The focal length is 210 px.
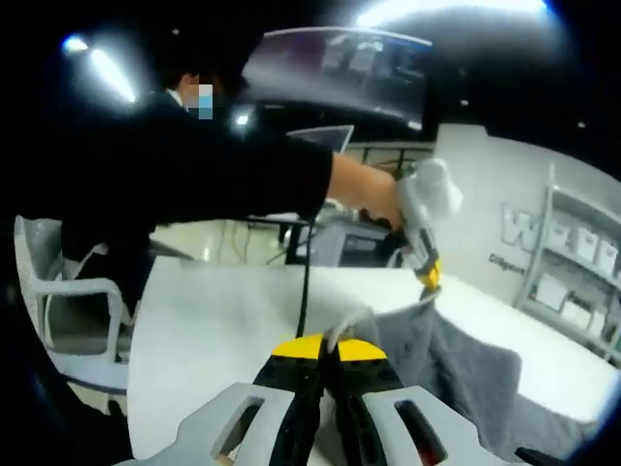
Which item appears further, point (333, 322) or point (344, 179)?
point (333, 322)

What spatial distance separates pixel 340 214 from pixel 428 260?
2.370m

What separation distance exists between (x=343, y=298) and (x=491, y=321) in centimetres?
48.6

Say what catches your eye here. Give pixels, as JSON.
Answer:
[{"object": "white chair", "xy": [68, 292]}, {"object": "towel", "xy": [350, 324]}]

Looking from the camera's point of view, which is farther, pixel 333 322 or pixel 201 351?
pixel 333 322

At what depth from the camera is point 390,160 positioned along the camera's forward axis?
3798mm

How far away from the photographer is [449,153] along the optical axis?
2.283 m

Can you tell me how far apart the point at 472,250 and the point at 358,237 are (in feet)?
4.811

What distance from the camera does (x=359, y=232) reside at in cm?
228.4

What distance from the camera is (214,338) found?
0.655ft

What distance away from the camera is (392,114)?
0.426m

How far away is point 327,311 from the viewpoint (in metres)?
0.347

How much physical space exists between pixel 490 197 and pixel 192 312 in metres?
2.877

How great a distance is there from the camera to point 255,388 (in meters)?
0.062

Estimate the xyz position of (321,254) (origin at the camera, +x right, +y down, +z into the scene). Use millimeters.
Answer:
(-29, 150, 2380)

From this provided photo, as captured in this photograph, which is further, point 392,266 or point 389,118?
point 392,266

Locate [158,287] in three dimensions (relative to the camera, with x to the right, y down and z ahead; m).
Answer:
(-0.255, 0.071, 0.236)

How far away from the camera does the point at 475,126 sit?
1.947 metres
